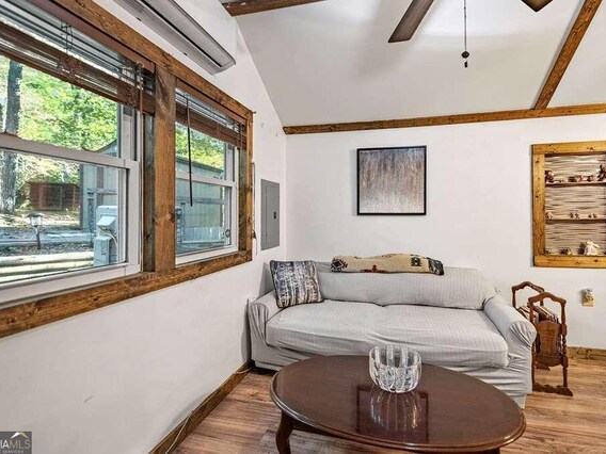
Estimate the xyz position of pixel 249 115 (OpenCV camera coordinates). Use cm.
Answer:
(-46, -95, 283)

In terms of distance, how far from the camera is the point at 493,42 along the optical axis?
2.57 meters

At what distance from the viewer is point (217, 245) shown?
103 inches

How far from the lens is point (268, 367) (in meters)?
2.75

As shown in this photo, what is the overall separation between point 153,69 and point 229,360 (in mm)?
2004

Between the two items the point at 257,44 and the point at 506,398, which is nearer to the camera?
the point at 506,398

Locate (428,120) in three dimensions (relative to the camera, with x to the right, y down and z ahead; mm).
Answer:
(1276, -1082, 3388)

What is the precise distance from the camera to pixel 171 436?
1.86 m

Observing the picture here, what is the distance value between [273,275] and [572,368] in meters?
2.71

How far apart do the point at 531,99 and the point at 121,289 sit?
142 inches

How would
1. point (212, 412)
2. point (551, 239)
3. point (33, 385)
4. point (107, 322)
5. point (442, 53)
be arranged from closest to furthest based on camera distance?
point (33, 385) → point (107, 322) → point (212, 412) → point (442, 53) → point (551, 239)

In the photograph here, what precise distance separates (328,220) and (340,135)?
0.93m

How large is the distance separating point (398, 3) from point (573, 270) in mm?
2797

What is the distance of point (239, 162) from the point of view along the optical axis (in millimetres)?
2798

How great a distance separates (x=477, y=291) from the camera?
2.93 m

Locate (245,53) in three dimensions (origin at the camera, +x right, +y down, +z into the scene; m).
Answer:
(-0.48, -1.46, 2.80)

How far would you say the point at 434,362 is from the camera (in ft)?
7.71

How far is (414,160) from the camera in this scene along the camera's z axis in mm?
3442

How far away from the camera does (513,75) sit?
2826 millimetres

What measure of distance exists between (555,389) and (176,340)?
270cm

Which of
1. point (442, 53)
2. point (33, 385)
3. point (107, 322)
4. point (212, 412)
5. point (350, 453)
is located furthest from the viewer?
point (442, 53)

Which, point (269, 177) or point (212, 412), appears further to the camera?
point (269, 177)

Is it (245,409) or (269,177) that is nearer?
(245,409)
